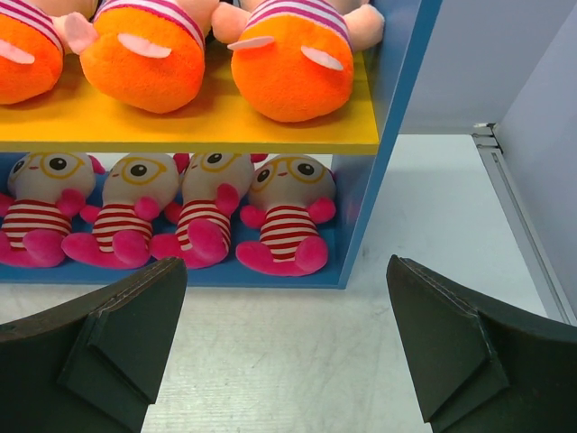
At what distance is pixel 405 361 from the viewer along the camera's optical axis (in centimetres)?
43.5

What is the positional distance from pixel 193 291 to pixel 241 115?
0.958 ft

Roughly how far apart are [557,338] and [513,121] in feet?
2.37

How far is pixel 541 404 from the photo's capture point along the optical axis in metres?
0.06

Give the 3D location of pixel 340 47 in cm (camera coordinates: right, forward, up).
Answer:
(3.5, 23.3, 11.1)

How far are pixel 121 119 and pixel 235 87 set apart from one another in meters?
0.10

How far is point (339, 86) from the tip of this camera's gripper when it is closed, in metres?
0.14

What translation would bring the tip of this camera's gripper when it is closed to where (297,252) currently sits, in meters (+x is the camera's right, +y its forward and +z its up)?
(0.017, 0.282, -0.026)

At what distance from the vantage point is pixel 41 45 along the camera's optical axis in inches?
10.24

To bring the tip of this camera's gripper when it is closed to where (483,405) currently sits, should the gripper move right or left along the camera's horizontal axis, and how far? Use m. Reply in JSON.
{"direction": "right", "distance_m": 0.047}

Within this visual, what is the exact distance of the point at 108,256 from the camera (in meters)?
0.46

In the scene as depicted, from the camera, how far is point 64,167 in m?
0.49

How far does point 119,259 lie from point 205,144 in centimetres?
26.7

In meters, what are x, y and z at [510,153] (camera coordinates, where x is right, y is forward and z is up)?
(0.416, 0.652, 0.114)

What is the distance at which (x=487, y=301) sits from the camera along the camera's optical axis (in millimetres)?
92

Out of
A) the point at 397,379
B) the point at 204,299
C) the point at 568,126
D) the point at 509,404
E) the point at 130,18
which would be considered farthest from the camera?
the point at 568,126

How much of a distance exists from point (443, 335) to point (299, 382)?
14.38 inches

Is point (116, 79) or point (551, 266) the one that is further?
point (551, 266)

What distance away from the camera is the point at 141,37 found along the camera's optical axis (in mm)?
221

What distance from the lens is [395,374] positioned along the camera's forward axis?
0.43m

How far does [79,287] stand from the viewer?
490mm

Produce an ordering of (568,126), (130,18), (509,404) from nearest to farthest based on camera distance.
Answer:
(509,404)
(130,18)
(568,126)

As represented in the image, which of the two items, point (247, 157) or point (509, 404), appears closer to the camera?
point (509, 404)

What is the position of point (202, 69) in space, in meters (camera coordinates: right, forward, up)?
(-0.061, 0.256, 0.106)

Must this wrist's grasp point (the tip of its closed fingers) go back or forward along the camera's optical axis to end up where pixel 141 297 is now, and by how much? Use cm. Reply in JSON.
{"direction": "back", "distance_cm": 4.4}

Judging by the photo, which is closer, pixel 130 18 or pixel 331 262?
pixel 130 18

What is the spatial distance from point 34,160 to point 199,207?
0.817ft
